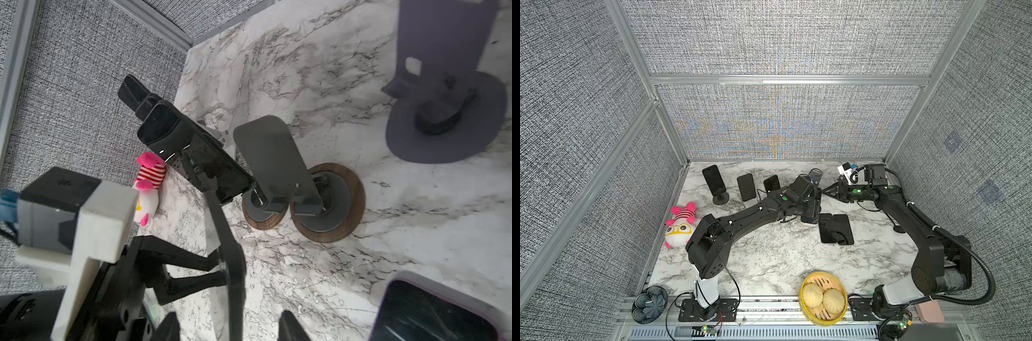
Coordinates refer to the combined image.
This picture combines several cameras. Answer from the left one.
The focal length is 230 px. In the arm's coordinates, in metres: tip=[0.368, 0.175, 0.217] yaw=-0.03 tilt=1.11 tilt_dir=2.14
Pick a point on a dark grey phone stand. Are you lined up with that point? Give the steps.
Dark grey phone stand: at (270, 155)
Going straight down, the gripper lands at: (376, 303)
Error right in the picture ≈ -0.035 m
Error up in the picture ≈ 0.126 m
Picture right, in the arm's axes = (cos(yaw), sin(yaw)) = (cos(-0.03), sin(-0.03)) = (1.000, -0.030)
Picture up, in the arm's axes = (-sin(yaw), cos(yaw)) = (0.030, 1.000)
Move = error right * picture right + error up * picture up = -0.035 * (1.000, -0.030) + 0.126 * (0.030, 1.000) = (-0.031, 0.127) m
Goal = tip + move = (0.368, 0.175) + (-0.031, 0.127) = (0.337, 0.302) m
Distance to move = sqrt((-0.031)^2 + 0.127^2) = 0.131 m
Lined up (within 0.02 m)? 0.131 >= 0.02, so no
